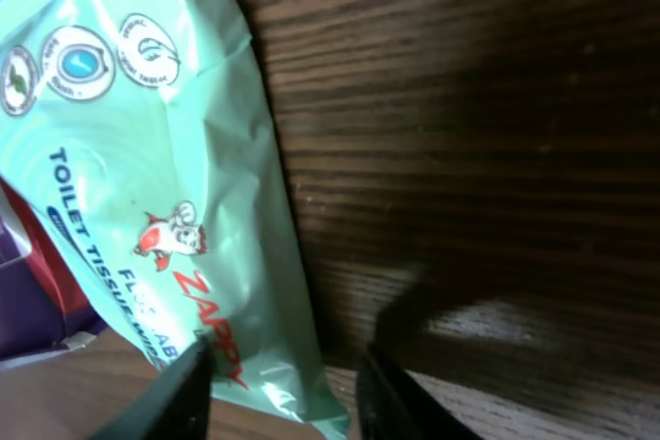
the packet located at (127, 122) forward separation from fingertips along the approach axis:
0.013 meters.
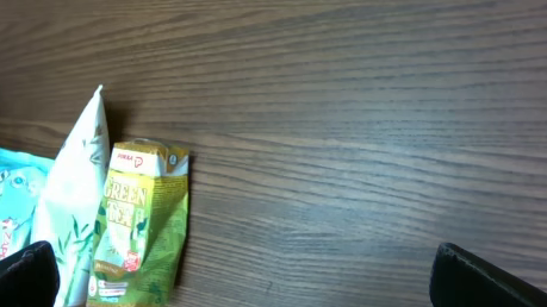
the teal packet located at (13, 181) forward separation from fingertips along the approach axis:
0.235 meters.
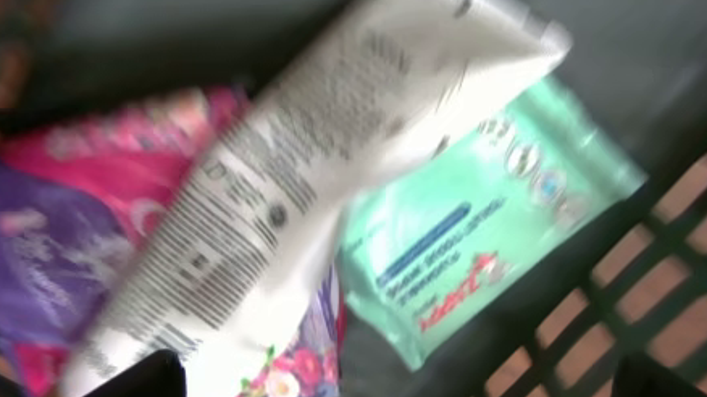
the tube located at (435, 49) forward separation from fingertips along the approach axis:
0.105 meters.
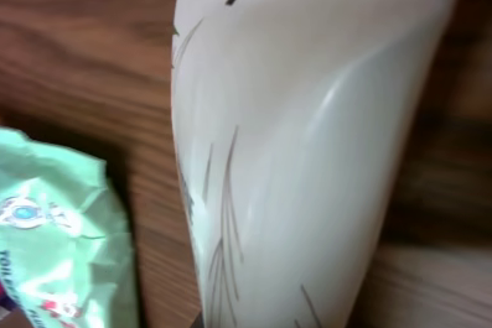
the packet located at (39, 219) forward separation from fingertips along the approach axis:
0.047 meters.
